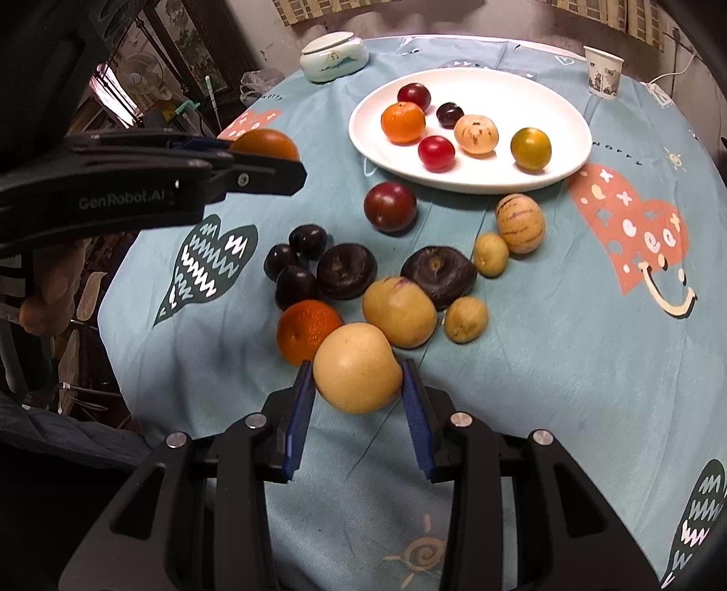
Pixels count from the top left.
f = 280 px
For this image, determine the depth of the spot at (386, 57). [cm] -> 40.5
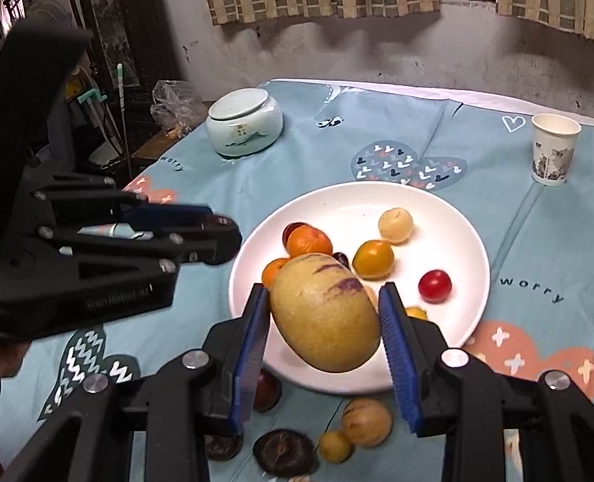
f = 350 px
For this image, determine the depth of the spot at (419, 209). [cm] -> 37.9
